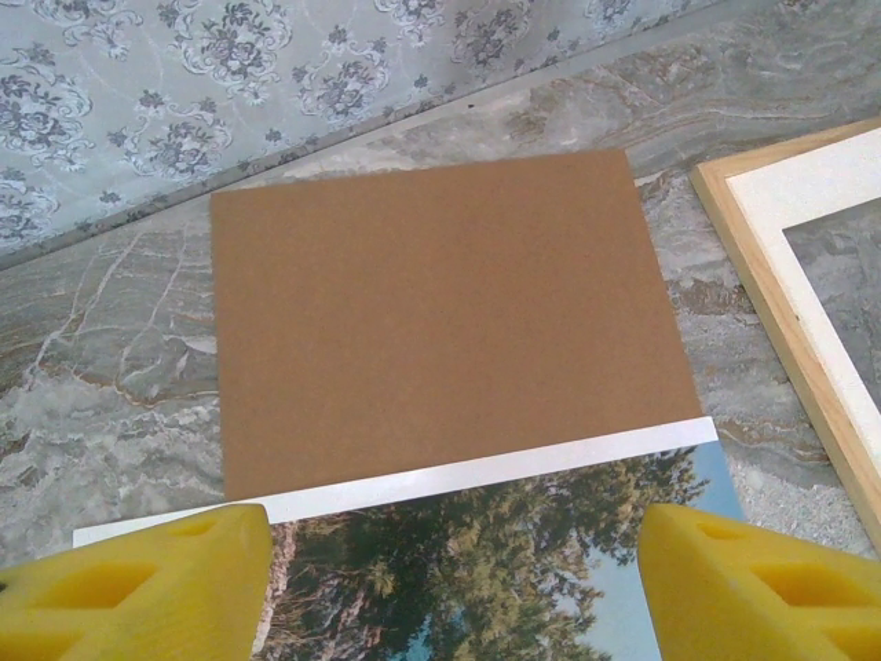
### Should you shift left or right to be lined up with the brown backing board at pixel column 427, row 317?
Left, that's it.

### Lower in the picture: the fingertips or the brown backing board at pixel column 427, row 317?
The fingertips are lower in the picture.

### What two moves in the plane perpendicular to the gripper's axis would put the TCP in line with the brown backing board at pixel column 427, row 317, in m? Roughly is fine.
Move 0.02 metres to the left and 0.08 metres down.

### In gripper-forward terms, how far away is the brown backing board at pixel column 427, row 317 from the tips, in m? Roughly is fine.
Something like 0.26 metres.

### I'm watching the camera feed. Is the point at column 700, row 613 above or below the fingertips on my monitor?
In the picture, the point at column 700, row 613 is below the fingertips.

